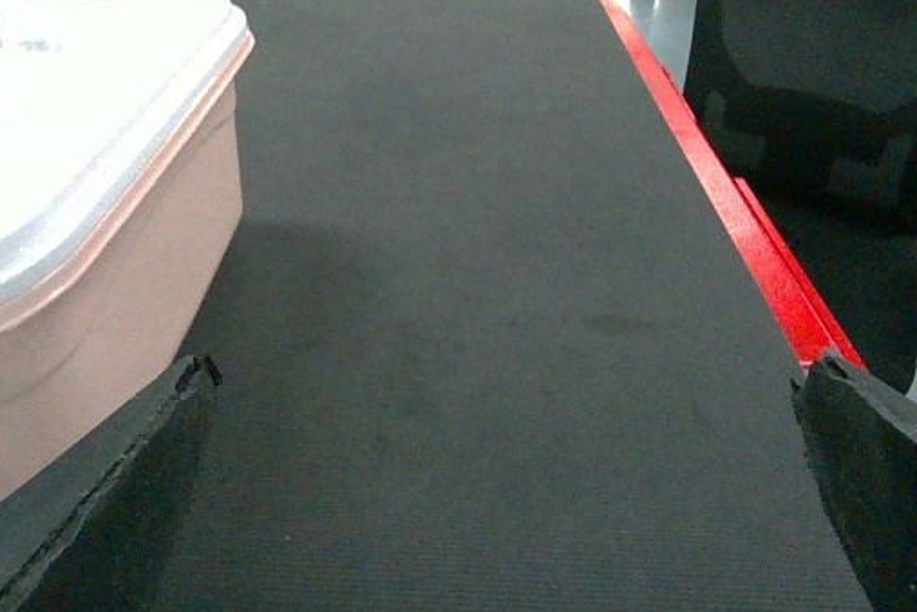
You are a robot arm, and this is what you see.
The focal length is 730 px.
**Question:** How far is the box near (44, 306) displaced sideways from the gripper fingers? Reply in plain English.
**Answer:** The lateral move that lines the hand up with the box near (44, 306) is 0.138 m left.

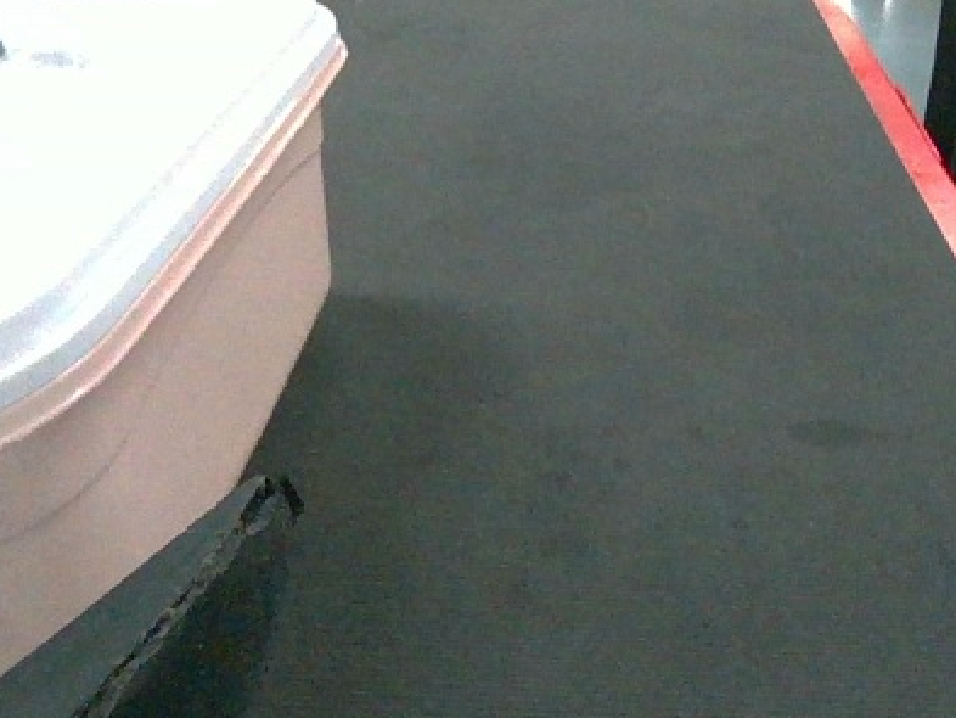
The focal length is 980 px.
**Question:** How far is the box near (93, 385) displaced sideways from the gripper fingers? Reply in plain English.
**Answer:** The lateral move that lines the hand up with the box near (93, 385) is 0.136 m left.

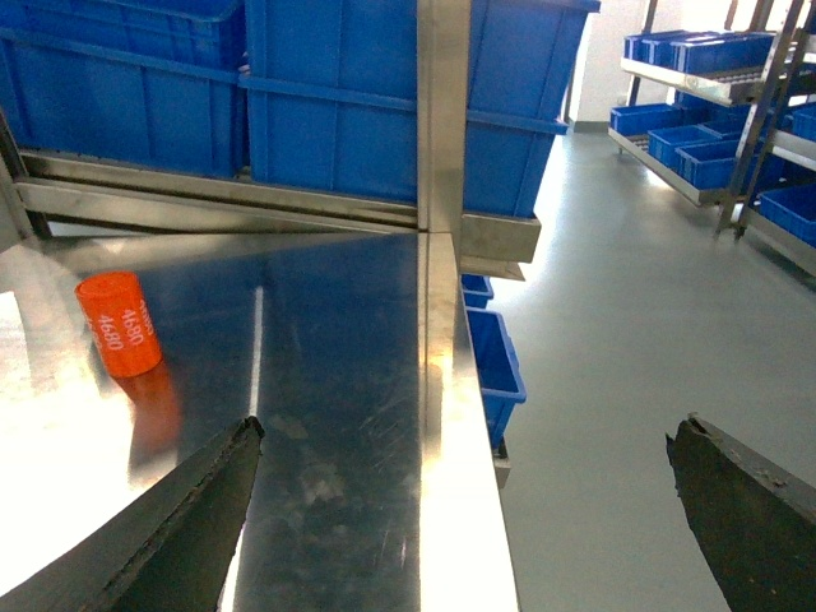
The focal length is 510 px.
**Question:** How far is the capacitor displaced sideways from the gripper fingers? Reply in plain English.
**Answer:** The lateral move that lines the hand up with the capacitor is 0.265 m left.

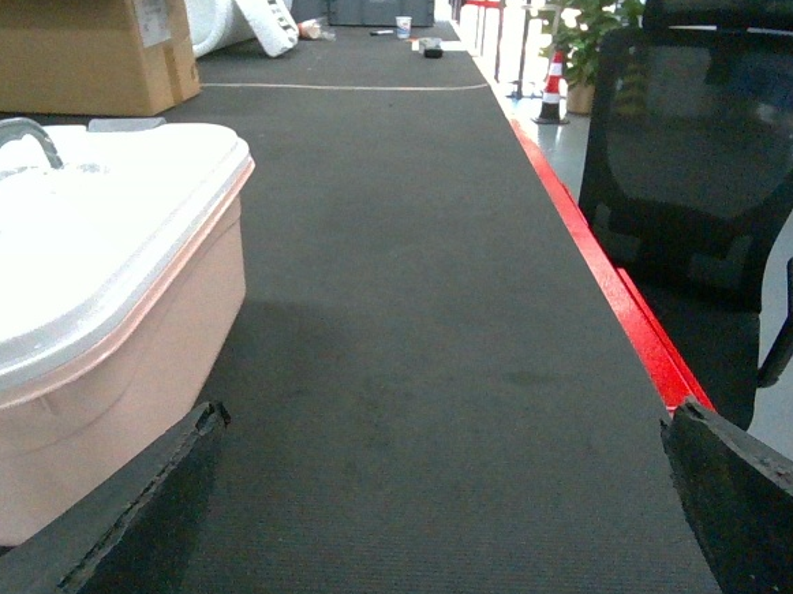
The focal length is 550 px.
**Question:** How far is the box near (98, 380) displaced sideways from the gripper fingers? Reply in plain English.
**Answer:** The lateral move that lines the hand up with the box near (98, 380) is 0.147 m left.

